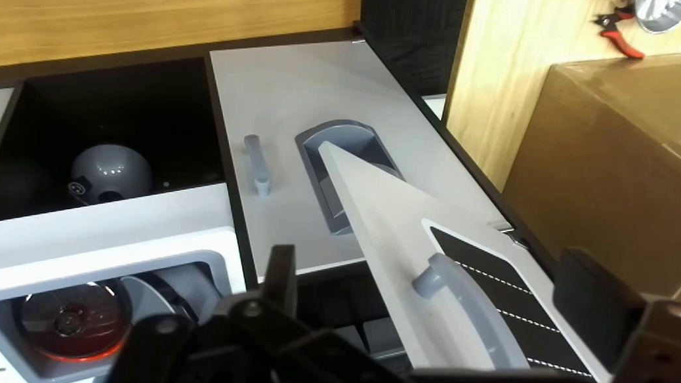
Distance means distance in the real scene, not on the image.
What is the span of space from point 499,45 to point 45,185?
712mm

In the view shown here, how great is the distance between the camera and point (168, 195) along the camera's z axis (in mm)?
572

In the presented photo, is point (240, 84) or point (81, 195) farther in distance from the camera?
point (81, 195)

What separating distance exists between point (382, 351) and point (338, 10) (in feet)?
2.172

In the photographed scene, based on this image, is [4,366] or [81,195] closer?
[4,366]

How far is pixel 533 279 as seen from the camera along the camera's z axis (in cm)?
43.5

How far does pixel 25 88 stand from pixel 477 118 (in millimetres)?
709

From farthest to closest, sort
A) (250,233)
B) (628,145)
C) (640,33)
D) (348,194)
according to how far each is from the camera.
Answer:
(640,33)
(628,145)
(250,233)
(348,194)

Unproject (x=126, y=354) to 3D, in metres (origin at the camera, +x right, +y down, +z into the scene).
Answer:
(-0.044, 0.033, 0.097)

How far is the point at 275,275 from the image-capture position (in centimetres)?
13.3

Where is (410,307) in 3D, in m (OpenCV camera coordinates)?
(0.037, 0.061, 0.251)

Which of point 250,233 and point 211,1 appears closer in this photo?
point 250,233

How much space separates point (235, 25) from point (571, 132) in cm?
59.1

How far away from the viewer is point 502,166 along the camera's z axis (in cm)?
79.8

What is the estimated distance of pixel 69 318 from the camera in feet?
1.743

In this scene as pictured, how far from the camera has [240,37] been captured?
0.892 meters

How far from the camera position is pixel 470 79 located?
0.679 m

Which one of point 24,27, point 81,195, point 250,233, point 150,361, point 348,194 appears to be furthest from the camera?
point 81,195

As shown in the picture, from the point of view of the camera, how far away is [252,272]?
0.471m

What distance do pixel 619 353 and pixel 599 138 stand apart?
1.869ft

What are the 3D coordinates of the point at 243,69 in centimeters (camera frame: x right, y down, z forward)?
(-15.9, -20.1, 79.8)

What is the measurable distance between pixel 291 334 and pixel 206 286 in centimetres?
46.8

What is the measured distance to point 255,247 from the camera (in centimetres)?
49.2
